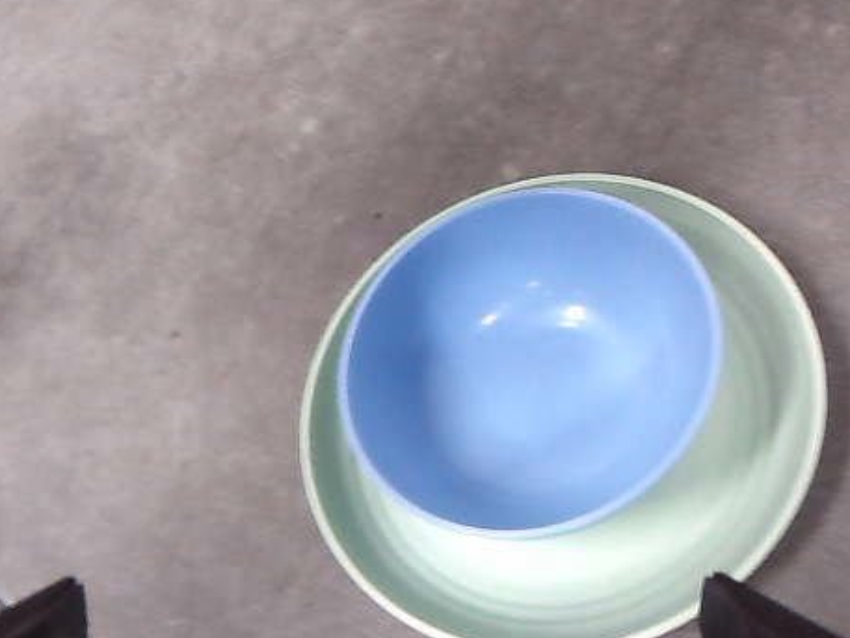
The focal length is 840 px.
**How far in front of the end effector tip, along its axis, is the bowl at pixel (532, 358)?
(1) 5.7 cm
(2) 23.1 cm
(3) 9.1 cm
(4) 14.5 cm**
2

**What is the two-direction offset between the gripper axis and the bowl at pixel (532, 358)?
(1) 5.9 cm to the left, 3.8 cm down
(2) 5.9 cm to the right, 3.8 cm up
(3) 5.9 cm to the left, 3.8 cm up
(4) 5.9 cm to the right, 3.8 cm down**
4

